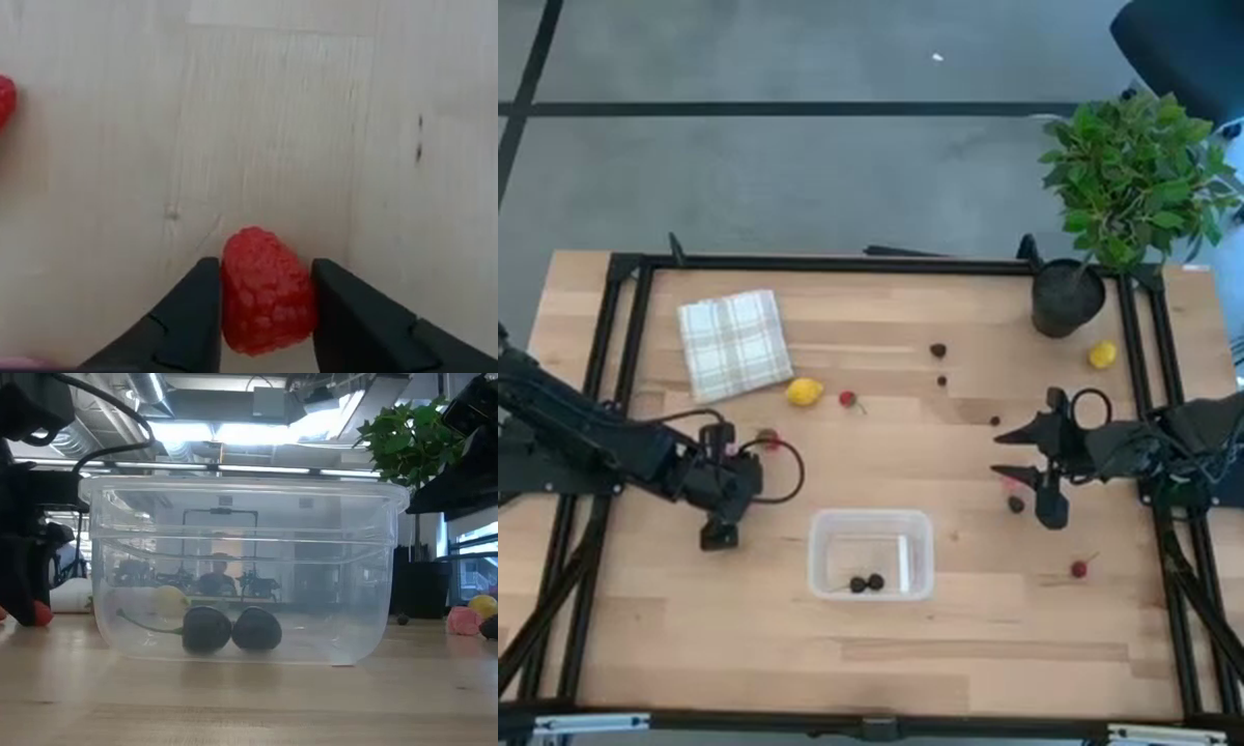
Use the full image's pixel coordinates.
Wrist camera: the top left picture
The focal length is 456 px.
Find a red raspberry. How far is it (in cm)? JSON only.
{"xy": [267, 289], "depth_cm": 9.8}
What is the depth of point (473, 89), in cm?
11.7
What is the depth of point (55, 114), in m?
0.128
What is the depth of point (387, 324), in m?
0.071
